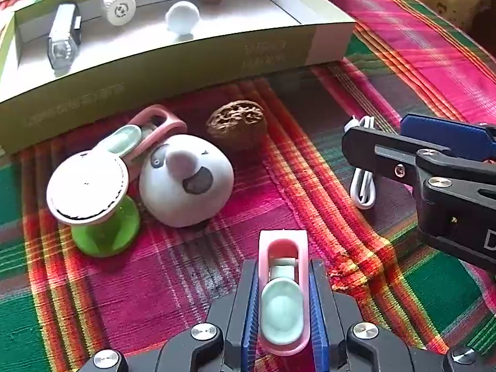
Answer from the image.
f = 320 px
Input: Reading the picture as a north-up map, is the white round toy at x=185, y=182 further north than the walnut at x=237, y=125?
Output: no
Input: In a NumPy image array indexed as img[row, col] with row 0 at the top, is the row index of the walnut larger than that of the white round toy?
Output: no
